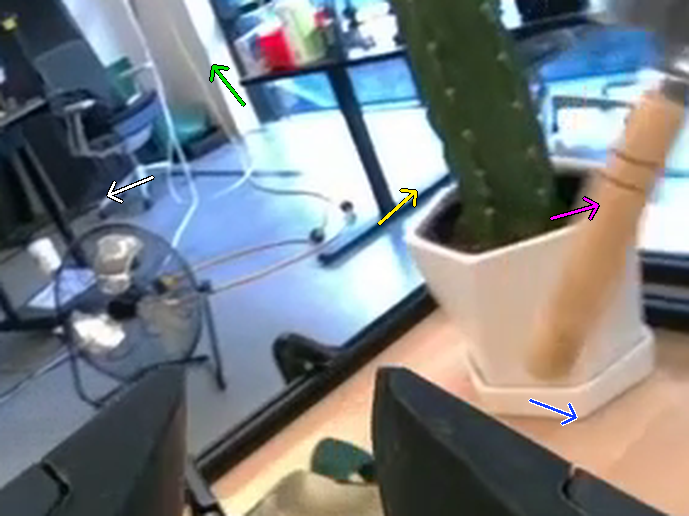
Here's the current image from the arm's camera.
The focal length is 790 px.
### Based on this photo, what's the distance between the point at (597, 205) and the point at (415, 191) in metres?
3.25 meters

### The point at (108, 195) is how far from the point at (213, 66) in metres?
1.15 meters

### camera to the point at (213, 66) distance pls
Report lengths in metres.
5.02 meters

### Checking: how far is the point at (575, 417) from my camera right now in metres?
0.56 meters

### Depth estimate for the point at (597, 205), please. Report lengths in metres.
0.24 meters

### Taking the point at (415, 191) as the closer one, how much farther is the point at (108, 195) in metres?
1.01 meters

